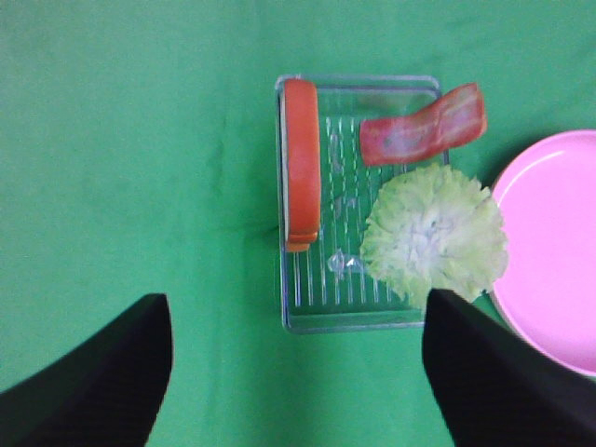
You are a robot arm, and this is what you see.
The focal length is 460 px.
1. Looking at the image, is the pink plate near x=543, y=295 situated on the gripper's left or right? Answer in JSON.
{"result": "right"}
2. Quick check: fingertips to the lettuce, along the approach axis, how far (meters)? Answer in JSON.
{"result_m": 0.223}
3. Which way and how far, horizontally and vertically, to line the fingers up with the bacon strip near x=452, y=121 (meters)? Answer in JSON. Positive means left and up.
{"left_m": -0.122, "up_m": 0.006}
4. I need to center on the lettuce. Shift left or right? Answer in JSON.
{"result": "right"}
5. Distance from the jaw tips to the bacon strip near x=452, y=121 along the approach axis (meters)? Answer in JSON.
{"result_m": 0.247}
